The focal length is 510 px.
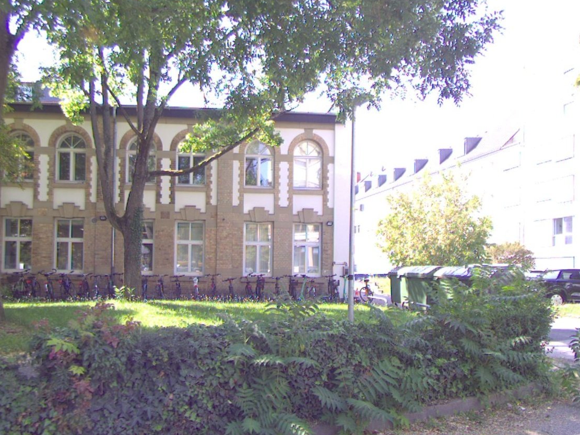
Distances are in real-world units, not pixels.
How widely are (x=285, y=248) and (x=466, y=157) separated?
39115mm

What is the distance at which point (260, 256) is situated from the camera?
22.5 m

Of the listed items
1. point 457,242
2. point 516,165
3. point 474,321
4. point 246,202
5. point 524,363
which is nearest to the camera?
point 474,321

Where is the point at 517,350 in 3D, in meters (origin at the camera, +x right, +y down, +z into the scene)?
(2.57, 1.46, 5.95)

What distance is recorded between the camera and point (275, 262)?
21.9 metres

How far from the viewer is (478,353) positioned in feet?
17.7

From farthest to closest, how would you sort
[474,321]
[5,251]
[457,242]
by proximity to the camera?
[457,242], [5,251], [474,321]

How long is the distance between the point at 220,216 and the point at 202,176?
1.87 metres

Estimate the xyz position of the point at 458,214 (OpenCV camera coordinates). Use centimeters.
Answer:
(1116, -15, 3538)

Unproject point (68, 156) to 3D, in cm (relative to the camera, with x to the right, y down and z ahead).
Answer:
(-927, -246, 2107)

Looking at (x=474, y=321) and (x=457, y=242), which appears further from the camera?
(x=457, y=242)

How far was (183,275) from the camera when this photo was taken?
21.1 m

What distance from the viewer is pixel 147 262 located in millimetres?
24654

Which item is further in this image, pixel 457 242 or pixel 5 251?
pixel 457 242

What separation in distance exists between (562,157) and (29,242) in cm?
4169

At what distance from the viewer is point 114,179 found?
829 inches

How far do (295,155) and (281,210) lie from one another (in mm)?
2518

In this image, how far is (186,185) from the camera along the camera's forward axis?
21.5 metres

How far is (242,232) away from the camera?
72.2ft

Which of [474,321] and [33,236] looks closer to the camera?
[474,321]

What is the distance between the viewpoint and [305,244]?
22.5m

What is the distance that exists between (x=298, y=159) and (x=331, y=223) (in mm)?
3112

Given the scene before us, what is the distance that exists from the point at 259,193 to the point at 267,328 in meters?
18.0
